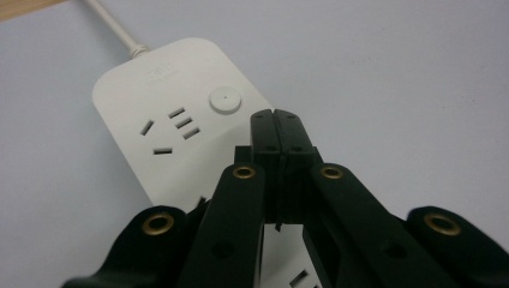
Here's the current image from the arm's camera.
Give me the signed offset of the white power strip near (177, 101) from the camera along each of the axes x forward, y right, z down, in cm. [12.2, -3.6, -2.0]
Output the position of the round button relative to the camera: x, y, z in cm, axes x forward, y right, z down. [12.4, -1.4, -2.3]
